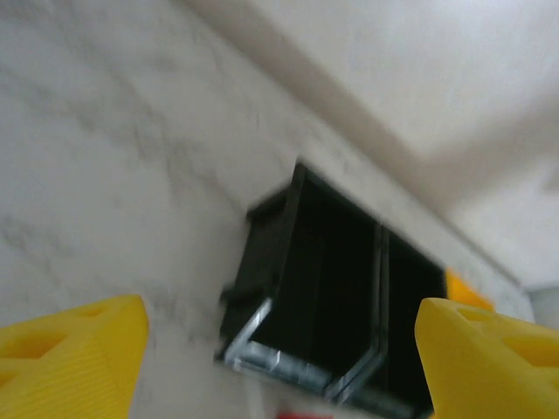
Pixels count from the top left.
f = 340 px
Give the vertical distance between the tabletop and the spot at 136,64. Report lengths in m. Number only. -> 0.000
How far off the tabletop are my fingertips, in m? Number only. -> 0.196
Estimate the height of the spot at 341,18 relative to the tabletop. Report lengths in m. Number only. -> 0.120
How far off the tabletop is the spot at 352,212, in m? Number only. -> 0.074
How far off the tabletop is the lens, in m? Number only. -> 0.273
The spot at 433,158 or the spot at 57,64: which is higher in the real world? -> spot at 433,158
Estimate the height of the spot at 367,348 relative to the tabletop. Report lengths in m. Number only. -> 0.077
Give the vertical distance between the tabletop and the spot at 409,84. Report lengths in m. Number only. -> 0.125
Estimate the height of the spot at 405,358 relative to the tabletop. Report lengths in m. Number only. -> 0.032
